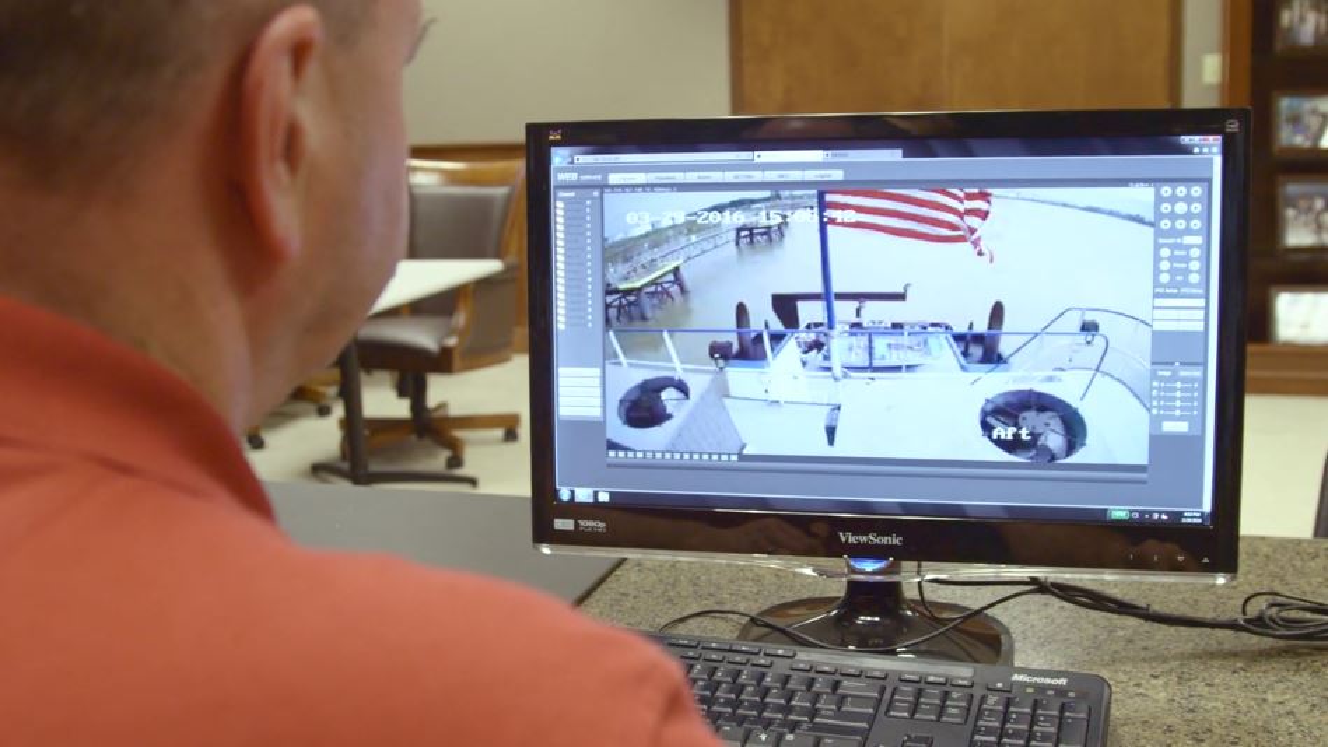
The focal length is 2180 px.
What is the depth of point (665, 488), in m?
1.57
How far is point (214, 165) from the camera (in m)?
0.95
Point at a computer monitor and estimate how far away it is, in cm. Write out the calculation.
Pixel: (890, 350)
Opposite edges: (532, 344), (1243, 356)
Size in pixels = √((1243 - 532)² + (356 - 344)²) = 711 px
Physical size ≈ 49.7 cm
Depth = focal length · physical size / size in pixels = 2180 · 49.7 / 711 = 152.4 cm
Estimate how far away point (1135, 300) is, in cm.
148.3
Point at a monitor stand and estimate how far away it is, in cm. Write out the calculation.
Pixel: (887, 624)
Opposite edges: (747, 624), (1013, 641)
Size in pixels = √((1013 - 747)² + (641 - 624)²) = 267 px
Physical size ≈ 19.6 cm
Depth = focal length · physical size / size in pixels = 2180 · 19.6 / 267 = 160.0 cm
